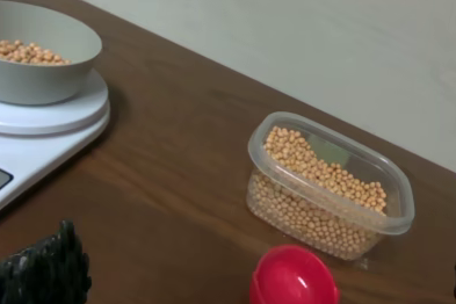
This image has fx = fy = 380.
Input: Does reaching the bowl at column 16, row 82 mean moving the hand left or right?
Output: left
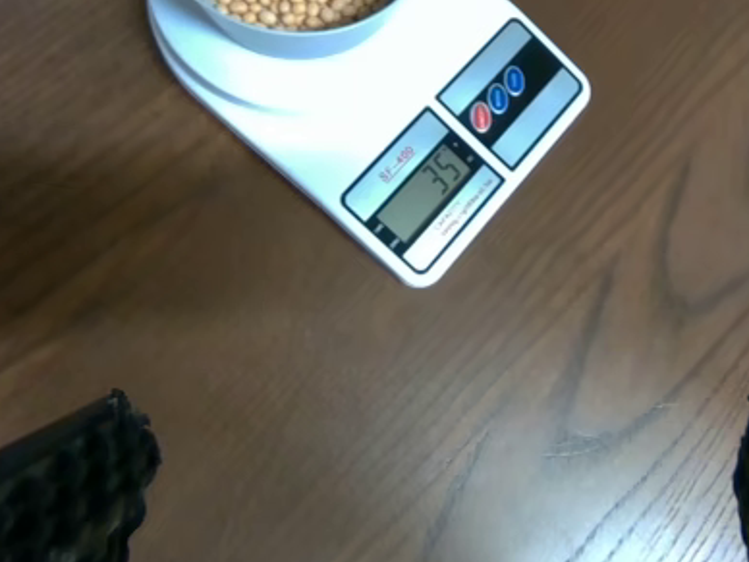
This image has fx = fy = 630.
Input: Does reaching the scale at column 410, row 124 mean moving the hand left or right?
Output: left
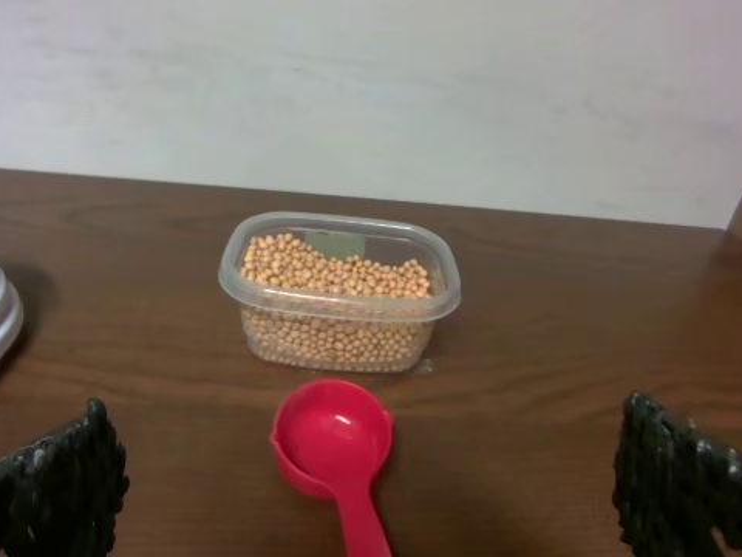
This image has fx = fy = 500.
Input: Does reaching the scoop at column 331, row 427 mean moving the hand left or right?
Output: left
